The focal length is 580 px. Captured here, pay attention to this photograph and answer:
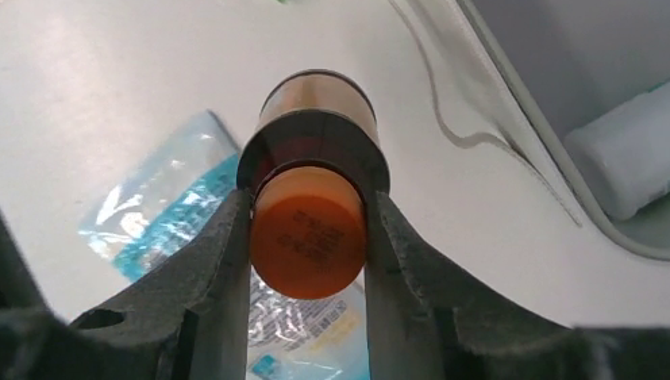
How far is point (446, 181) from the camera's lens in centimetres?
30.7

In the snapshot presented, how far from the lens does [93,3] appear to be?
293 millimetres

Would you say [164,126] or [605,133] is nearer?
[605,133]

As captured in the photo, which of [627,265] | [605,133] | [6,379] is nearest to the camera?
[6,379]

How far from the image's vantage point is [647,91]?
10.53 inches

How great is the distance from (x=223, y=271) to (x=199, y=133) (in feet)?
0.713

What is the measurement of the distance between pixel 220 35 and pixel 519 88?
156mm

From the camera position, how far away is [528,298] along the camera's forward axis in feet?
1.042

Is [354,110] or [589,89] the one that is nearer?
[354,110]

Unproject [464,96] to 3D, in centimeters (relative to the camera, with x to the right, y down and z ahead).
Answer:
(6.6, -4.8, 29.6)

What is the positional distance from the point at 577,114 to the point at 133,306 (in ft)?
0.884

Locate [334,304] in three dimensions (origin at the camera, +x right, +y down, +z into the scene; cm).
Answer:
(-0.1, 5.9, 30.9)

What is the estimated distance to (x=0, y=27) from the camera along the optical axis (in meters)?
0.296

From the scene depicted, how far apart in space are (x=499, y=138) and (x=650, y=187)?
2.91 inches

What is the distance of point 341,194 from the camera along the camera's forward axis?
0.440ft

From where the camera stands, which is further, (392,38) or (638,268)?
(638,268)

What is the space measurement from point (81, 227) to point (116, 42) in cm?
10.2

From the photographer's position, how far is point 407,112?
0.985 ft

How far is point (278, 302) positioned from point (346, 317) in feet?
0.119

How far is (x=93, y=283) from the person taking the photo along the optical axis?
1.057ft

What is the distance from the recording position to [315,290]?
0.139 m

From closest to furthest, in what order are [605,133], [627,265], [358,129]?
[358,129] < [605,133] < [627,265]

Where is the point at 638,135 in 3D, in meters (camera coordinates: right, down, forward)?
(0.132, -0.024, 0.254)
